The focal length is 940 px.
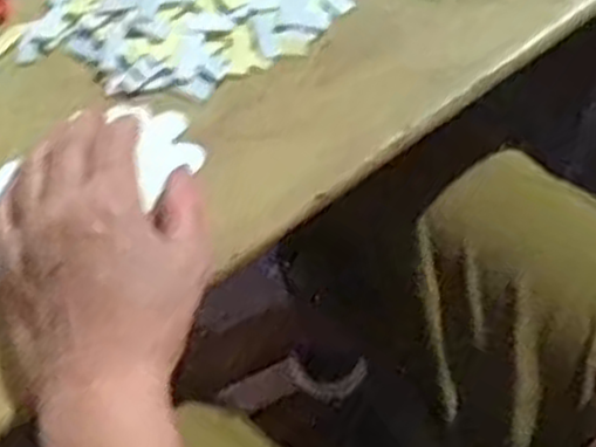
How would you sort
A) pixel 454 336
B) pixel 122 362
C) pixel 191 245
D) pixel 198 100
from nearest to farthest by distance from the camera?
1. pixel 122 362
2. pixel 191 245
3. pixel 198 100
4. pixel 454 336

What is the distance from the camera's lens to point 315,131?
0.491 metres

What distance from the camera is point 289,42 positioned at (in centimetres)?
51.9

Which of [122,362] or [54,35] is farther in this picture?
[54,35]

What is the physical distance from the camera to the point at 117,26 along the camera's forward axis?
1.691 ft

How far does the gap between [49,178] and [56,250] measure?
0.042 meters

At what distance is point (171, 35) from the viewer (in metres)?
0.510

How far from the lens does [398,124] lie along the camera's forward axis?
1.610 feet

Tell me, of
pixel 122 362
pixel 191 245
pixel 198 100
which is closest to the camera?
pixel 122 362

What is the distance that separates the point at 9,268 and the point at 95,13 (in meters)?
0.173

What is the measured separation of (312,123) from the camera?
1.621 ft

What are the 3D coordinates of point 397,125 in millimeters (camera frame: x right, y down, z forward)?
(52, -51, 491)

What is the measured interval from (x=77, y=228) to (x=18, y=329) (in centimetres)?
5.5

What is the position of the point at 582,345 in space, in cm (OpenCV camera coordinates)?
(15.8, 6.8, 53.2)

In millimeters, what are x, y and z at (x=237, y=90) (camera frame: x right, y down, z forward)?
(-33, -72, 505)

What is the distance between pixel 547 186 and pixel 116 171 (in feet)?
0.890

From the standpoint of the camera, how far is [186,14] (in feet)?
1.688

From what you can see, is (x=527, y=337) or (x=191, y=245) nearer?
(x=191, y=245)

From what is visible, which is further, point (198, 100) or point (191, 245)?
point (198, 100)

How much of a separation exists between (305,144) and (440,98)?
0.252 ft

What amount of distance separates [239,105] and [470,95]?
0.123m

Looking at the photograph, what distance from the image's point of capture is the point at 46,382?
1.314ft

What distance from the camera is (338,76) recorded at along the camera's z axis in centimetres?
51.2
